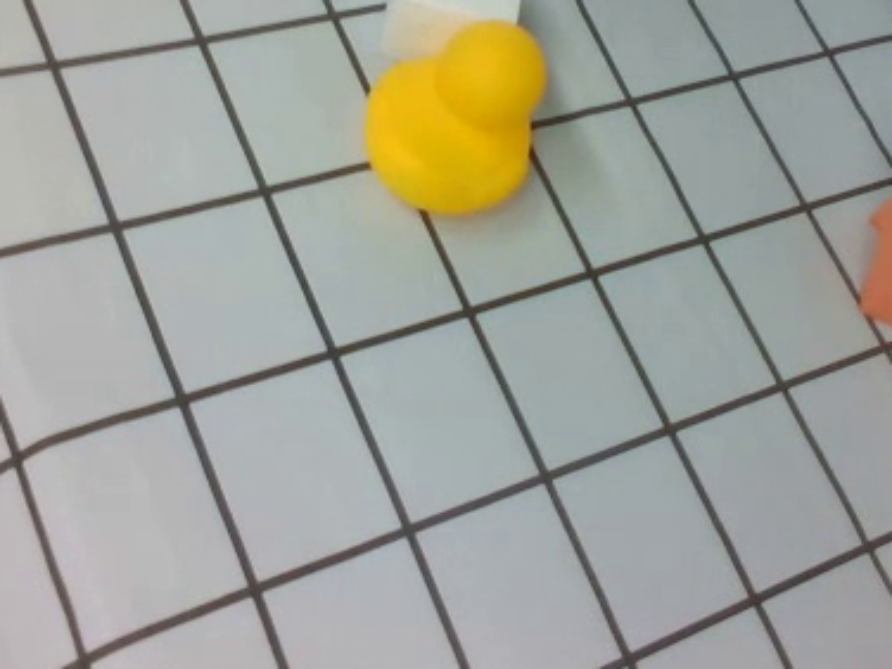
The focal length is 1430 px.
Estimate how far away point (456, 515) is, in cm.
35.7
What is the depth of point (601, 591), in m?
0.362
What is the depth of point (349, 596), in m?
0.340
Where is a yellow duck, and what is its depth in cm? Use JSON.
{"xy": [449, 117], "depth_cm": 38.2}
